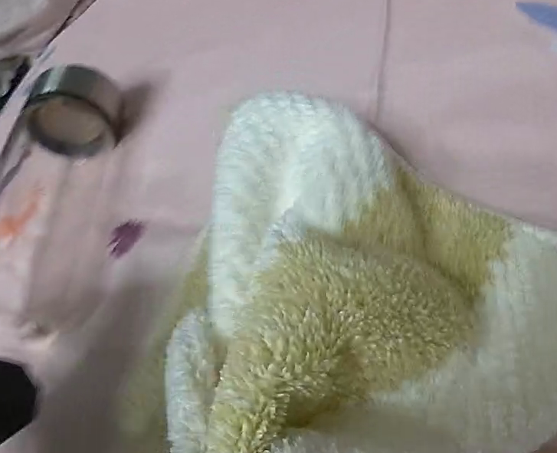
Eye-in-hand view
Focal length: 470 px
What depth does the camera see the point at [11, 382] at?
1: 93 mm 2: 304 mm 3: 549 mm 4: 168 mm
1
Is the point at [93, 300] more than 100 mm from where the picture was taken?
1: No 2: Yes
2
When you look at this photo, can you tell me which of the two, the point at [321, 247] or the point at [319, 198], is positioned farther away from the camera that took it?
1: the point at [321, 247] 2: the point at [319, 198]
2
Would you say the point at [548, 237] or the point at [464, 75] is farther from the camera?
1: the point at [464, 75] 2: the point at [548, 237]
1
What distance separates the point at [411, 30] from the camera?
1: 84 mm 2: 143 mm 3: 244 mm 4: 50 mm
3
Measure the point at [93, 300] to the point at [319, 198], straight line.
1: 496 mm 2: 144 mm 3: 921 mm 4: 267 mm
2
